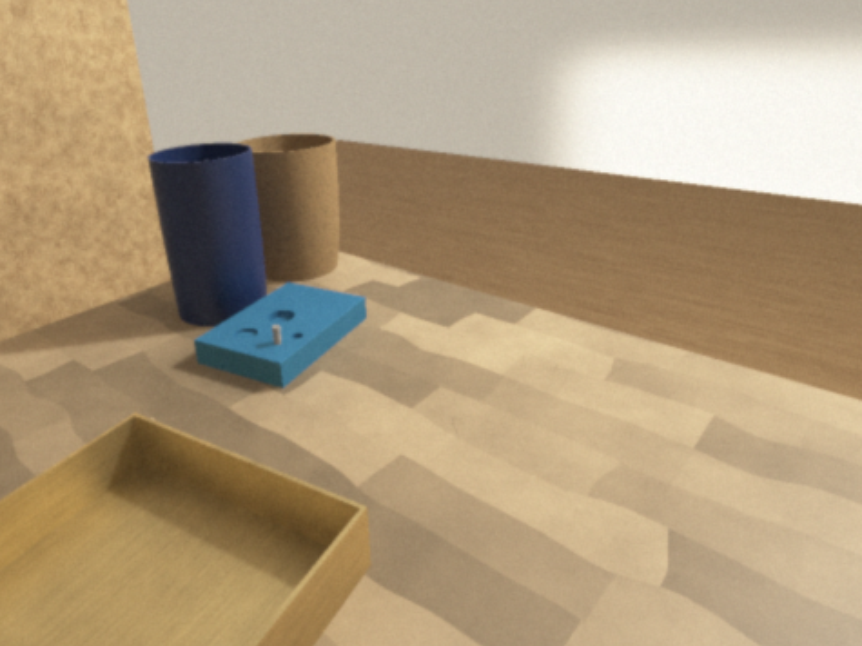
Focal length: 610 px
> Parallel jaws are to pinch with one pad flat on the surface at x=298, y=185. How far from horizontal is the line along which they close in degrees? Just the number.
1
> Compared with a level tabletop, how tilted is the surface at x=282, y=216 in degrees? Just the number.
88
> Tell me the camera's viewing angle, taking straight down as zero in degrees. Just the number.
63
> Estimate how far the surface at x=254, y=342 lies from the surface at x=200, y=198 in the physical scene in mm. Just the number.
123
